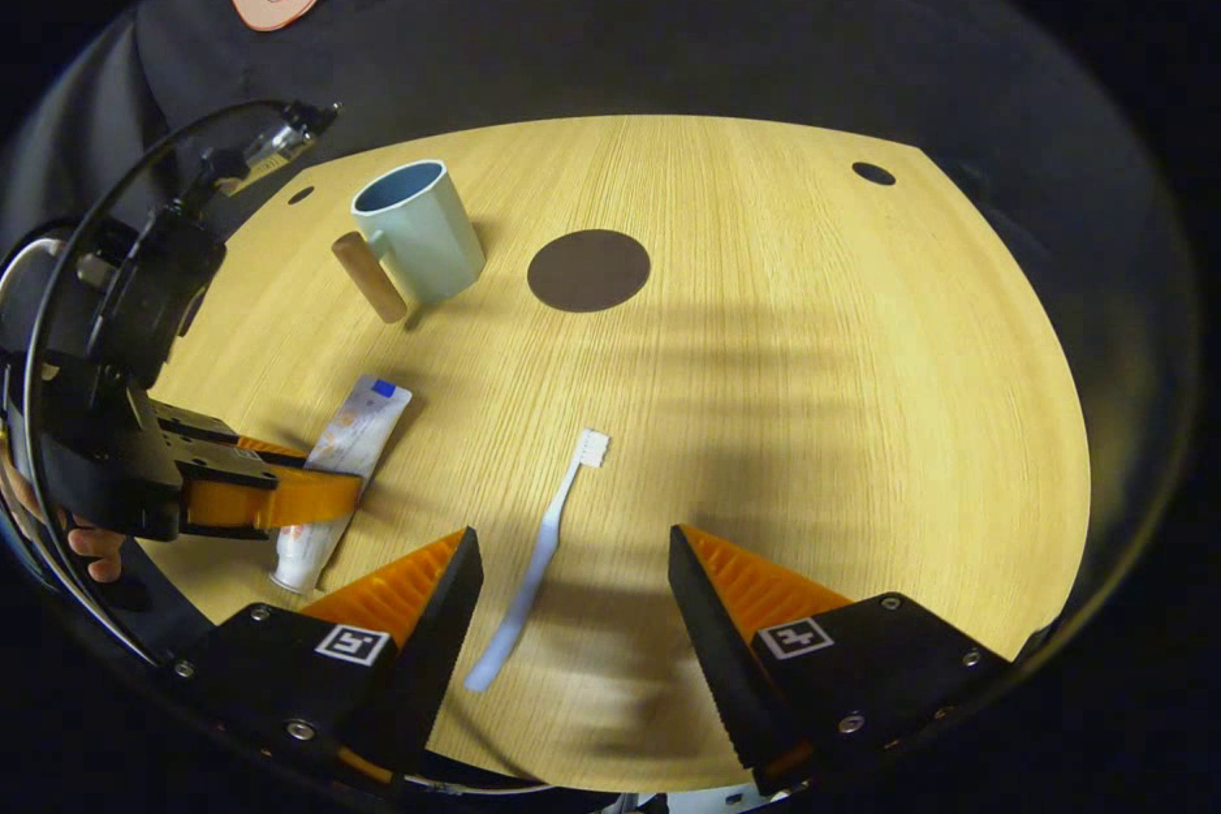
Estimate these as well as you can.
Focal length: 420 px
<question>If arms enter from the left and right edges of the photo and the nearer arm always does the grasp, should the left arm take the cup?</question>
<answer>yes</answer>
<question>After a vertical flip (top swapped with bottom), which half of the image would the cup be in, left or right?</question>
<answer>left</answer>
